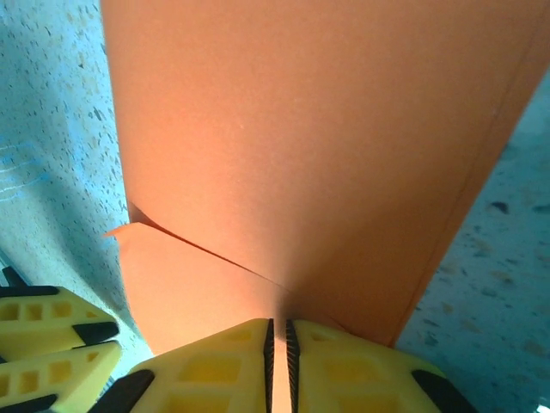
Which is farther away in this picture, point (254, 307) or point (180, 374)? -> Point (254, 307).
Out of point (68, 33) and point (368, 353), which one is the farther away? -> Point (68, 33).
Distance from point (254, 307) to point (322, 156)? (Unit: cm) -> 5.5 cm.
distance from point (319, 389) to point (68, 33)? (Unit: cm) -> 12.8 cm.
Give an estimate of the distance between point (368, 353) and point (180, 374). (Unit: cm) -> 3.8 cm.
How far is point (322, 156) from where the picture was taken? (Unit: cm) -> 6.5 cm.
